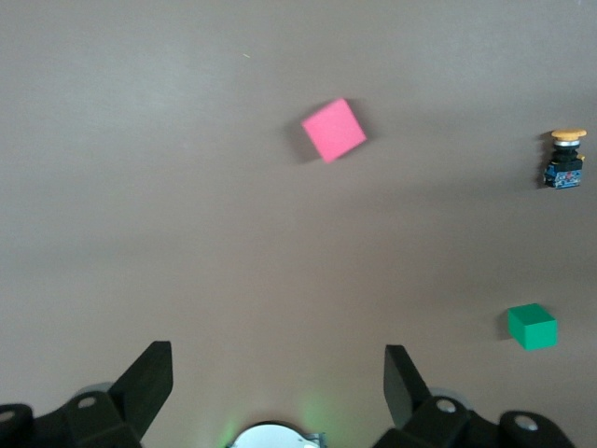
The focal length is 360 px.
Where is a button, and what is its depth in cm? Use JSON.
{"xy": [563, 159], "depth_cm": 49.8}
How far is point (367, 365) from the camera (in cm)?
64.2
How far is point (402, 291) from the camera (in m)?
0.593
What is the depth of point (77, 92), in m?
0.489
